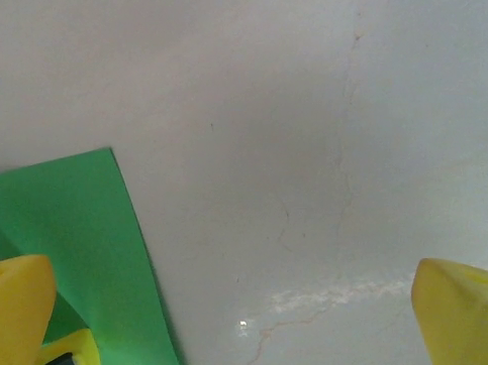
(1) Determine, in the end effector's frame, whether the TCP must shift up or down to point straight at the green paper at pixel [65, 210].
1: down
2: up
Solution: 1
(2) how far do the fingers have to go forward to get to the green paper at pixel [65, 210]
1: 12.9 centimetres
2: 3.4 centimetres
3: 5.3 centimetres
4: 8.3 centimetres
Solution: 4
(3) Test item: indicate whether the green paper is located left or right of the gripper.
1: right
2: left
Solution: 2
